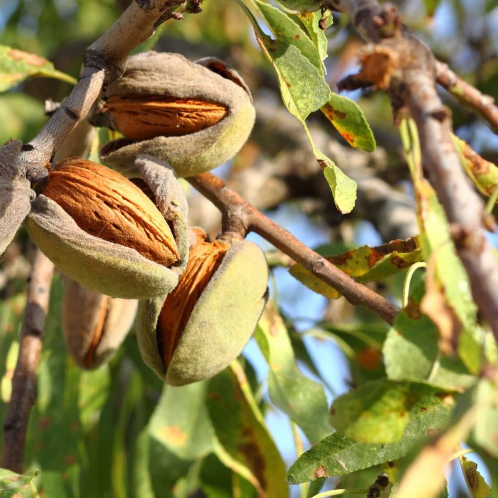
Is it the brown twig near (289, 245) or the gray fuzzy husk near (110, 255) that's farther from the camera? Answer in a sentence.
My answer is the brown twig.

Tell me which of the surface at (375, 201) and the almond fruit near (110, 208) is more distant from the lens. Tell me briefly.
The surface at (375, 201).

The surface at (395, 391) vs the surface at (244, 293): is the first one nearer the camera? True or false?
True

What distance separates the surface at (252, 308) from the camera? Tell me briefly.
11 in from the camera.

